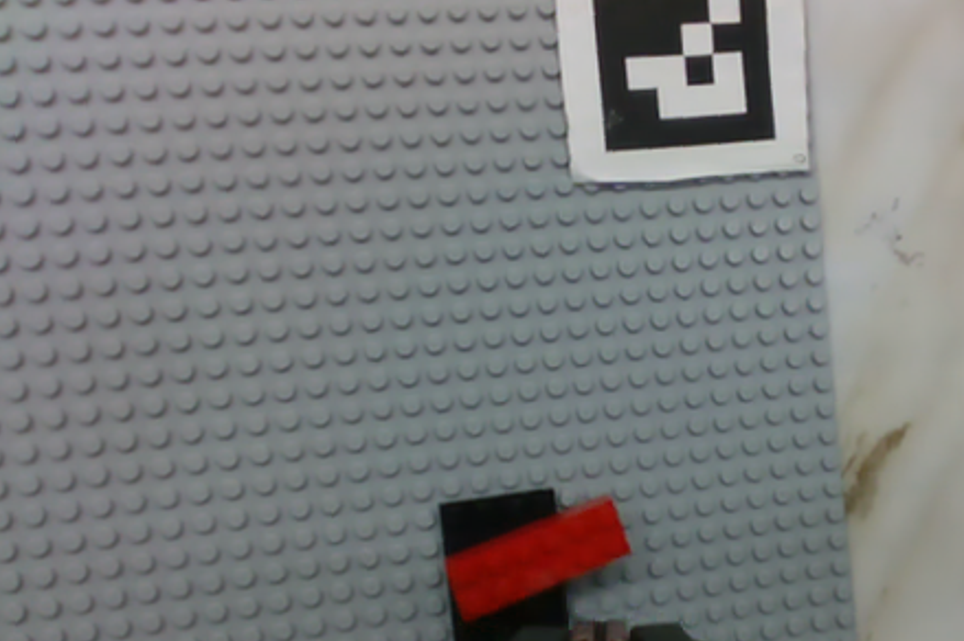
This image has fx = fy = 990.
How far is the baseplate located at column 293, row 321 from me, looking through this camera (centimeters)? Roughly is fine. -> It's 26 centimeters away.
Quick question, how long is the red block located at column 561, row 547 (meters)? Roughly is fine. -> Roughly 0.05 meters.
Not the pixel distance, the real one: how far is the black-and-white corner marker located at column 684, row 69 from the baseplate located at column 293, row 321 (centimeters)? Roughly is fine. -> ~13 centimeters
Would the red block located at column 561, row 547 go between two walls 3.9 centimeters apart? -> yep
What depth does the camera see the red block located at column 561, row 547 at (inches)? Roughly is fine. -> It's 11 inches away.
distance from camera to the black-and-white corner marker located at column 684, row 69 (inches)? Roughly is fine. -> 11 inches or so.
